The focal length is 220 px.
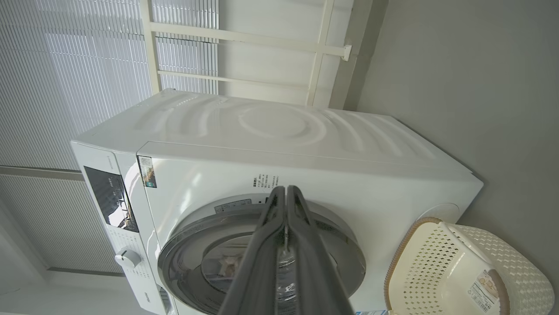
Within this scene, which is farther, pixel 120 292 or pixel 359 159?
pixel 120 292

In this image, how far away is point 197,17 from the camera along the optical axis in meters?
0.995

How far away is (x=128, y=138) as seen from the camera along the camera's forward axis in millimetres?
391

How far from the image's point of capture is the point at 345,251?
440 mm

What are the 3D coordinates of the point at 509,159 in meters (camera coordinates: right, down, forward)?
(0.437, 0.006, 0.387)

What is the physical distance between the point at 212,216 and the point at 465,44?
0.690 metres

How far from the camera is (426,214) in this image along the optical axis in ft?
1.494

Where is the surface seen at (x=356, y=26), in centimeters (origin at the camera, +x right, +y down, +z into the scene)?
(35.7, -60.2, 97.5)

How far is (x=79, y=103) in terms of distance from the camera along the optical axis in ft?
3.900

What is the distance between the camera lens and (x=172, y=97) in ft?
2.000

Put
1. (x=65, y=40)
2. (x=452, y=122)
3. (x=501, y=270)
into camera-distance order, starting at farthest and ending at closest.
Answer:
(x=65, y=40) → (x=452, y=122) → (x=501, y=270)

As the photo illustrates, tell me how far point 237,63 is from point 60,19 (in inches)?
35.24

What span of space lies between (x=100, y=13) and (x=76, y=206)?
4.256 feet

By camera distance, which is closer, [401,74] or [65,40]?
[401,74]

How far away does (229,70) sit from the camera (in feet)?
3.647

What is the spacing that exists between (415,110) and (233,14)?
0.900 m

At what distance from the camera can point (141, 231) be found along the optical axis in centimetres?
45.9

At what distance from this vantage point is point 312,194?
0.418m

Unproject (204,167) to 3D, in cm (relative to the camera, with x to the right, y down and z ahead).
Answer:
(-13.4, 2.0, 38.2)

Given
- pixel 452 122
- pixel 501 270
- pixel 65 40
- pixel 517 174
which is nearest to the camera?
pixel 501 270

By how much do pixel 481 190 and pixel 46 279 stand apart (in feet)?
9.583

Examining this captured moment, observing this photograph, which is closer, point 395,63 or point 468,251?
point 468,251

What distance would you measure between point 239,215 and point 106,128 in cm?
31.2
